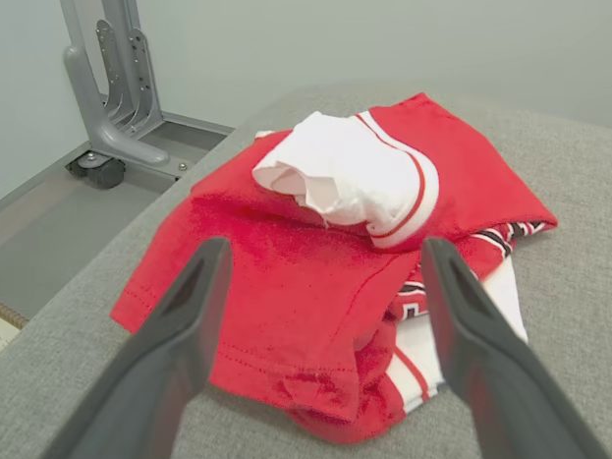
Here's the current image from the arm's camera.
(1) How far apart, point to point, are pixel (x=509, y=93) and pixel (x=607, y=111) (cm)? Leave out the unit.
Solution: 13.5
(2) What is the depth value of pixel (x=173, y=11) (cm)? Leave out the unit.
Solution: 83.5
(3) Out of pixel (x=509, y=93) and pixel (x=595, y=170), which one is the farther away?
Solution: pixel (x=509, y=93)
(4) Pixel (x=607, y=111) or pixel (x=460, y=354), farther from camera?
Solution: pixel (x=607, y=111)
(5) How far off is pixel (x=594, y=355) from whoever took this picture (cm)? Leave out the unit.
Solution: 21.6
